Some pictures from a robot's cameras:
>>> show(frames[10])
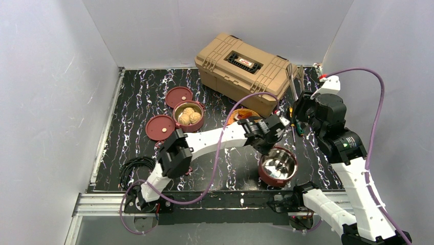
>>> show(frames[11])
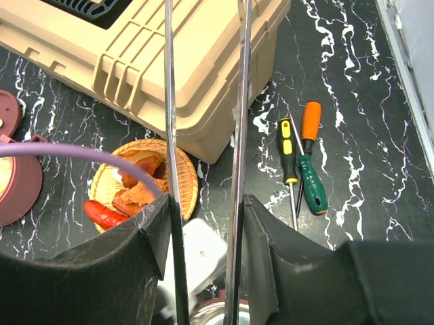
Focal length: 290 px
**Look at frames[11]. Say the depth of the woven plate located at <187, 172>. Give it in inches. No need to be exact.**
18 inches.

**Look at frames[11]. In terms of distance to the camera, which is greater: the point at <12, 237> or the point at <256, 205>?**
The point at <12, 237>.

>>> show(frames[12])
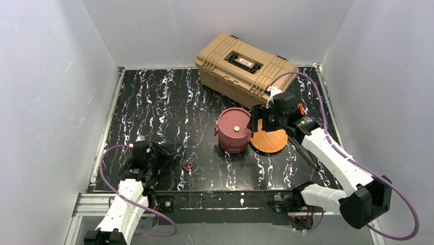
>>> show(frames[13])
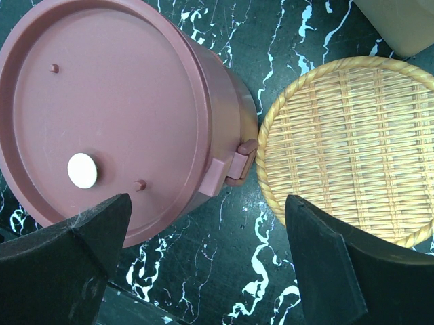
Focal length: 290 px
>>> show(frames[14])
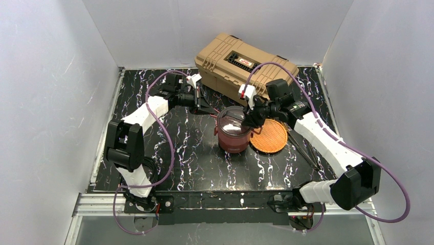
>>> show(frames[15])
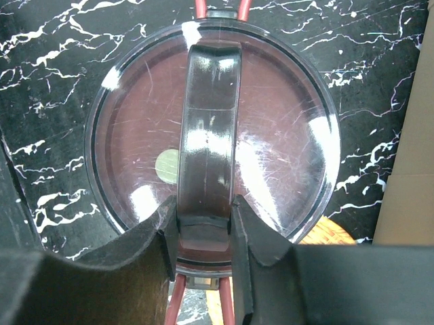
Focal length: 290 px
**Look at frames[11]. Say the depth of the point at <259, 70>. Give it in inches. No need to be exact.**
17 inches.

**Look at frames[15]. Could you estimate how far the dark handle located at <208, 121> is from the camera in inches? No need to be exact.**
5 inches.

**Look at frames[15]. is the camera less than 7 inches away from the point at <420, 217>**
No.

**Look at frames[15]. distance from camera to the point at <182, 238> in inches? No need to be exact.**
5 inches.

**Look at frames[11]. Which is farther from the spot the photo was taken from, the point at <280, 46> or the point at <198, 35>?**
The point at <280, 46>.

